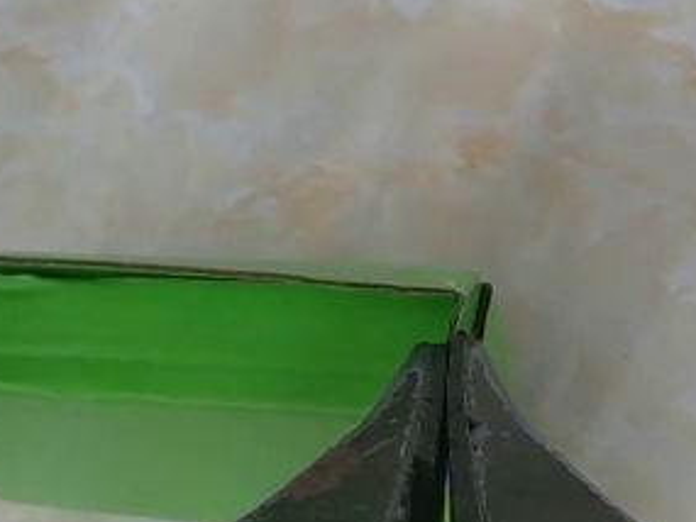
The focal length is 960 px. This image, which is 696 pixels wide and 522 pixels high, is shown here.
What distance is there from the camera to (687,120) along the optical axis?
0.781 ft

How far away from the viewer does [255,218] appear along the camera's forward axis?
27.0cm

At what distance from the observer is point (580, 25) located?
0.257 m

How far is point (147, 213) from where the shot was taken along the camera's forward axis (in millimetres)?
282

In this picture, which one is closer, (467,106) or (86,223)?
(467,106)

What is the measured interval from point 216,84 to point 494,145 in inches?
3.47

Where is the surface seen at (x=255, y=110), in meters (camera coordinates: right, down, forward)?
(-0.026, -0.044, 0.281)

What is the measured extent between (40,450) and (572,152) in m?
0.144

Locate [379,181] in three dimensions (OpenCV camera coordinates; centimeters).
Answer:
(0.9, -2.2, 26.1)

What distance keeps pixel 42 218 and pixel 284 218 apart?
7.6 centimetres

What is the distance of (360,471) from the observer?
0.094 m

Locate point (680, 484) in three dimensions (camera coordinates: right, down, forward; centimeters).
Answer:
(7.6, 5.1, 21.1)

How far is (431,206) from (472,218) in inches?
0.48

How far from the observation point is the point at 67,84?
30.7 centimetres

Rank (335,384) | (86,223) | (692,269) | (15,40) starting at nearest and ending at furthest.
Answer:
(335,384), (692,269), (86,223), (15,40)

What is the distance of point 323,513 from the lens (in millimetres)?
85

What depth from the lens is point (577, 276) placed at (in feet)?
0.770

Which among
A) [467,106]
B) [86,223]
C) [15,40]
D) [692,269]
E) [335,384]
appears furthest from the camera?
[15,40]

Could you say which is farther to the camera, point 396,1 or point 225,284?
point 396,1

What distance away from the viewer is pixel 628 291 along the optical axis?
0.752ft

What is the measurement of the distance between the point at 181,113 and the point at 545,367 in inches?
5.23

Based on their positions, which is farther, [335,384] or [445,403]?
[335,384]

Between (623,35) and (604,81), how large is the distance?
15 millimetres
